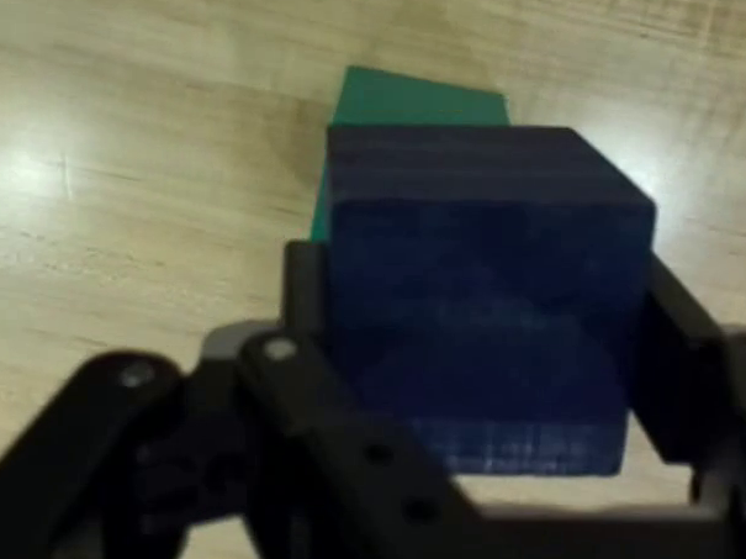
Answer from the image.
**Question:** Measure the width of the dark blue cube at (493, 225) from the image. Answer in a sentence.
**Answer:** The breadth of the dark blue cube at (493, 225) is about 49mm.

**Question:** For this image, determine the depth of the dark blue cube at (493, 225). Answer in a sentence.
**Answer:** From the viewpoint of this photo, the dark blue cube at (493, 225) is 140mm away.

